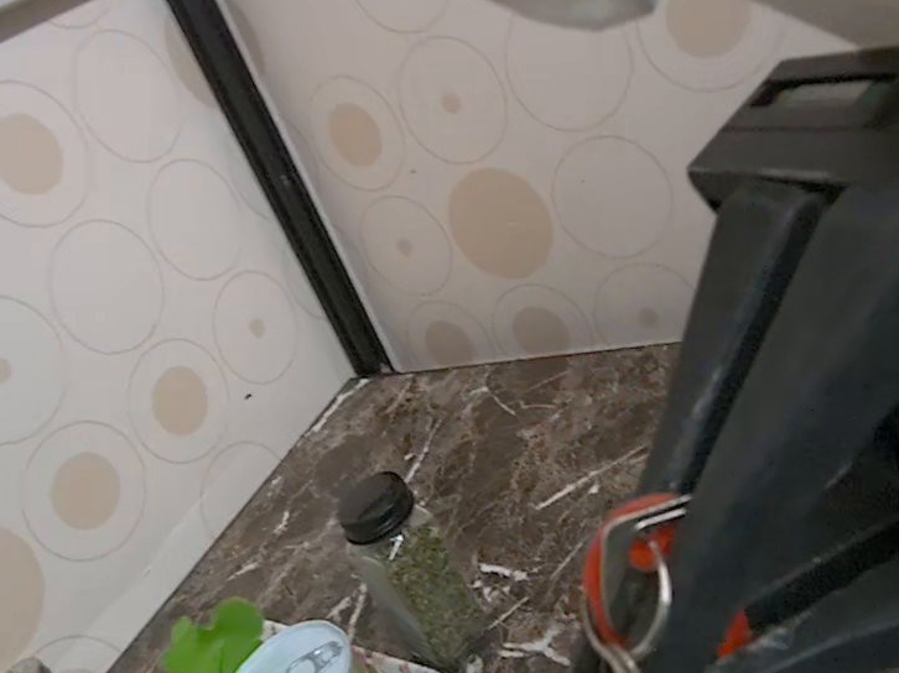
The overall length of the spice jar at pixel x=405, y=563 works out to 11.5 cm.
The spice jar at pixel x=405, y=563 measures 4.9 cm across.
